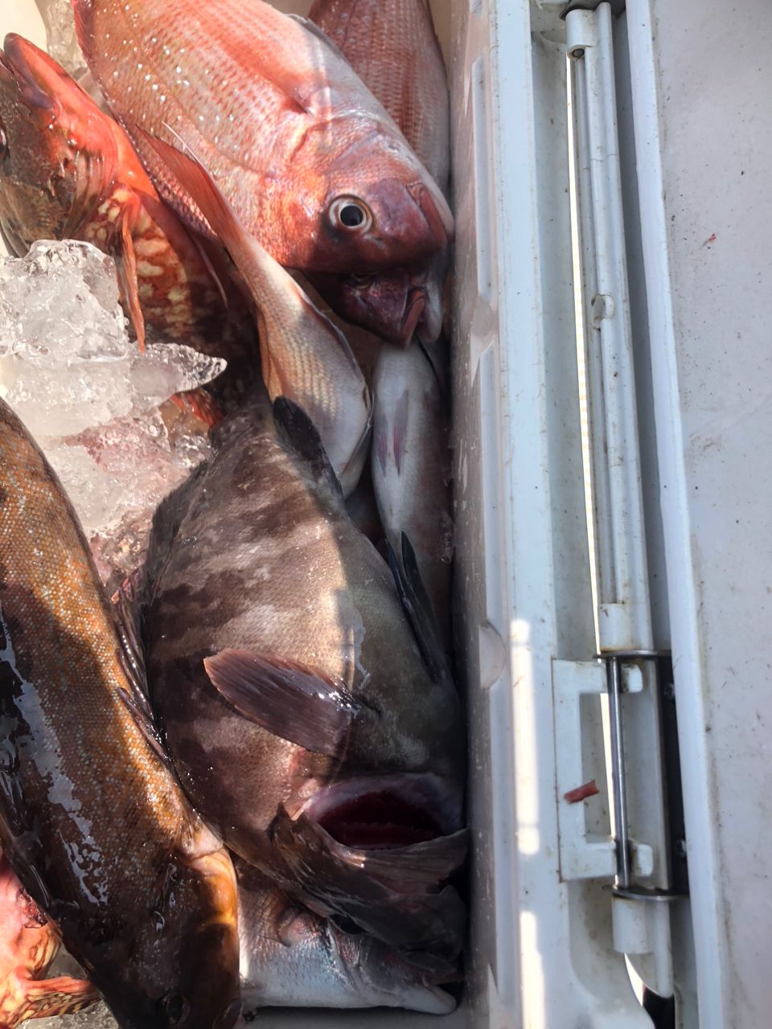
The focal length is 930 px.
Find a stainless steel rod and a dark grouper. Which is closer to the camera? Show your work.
Stainless steel rod: at (618, 772), depth ~ 45.4 cm
Dark grouper: at (307, 690), depth ~ 51.9 cm
Comparison: 45.4 < 51.9
Answer: stainless steel rod
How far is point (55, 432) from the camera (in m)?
0.654
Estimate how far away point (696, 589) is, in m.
0.452
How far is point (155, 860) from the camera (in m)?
0.545
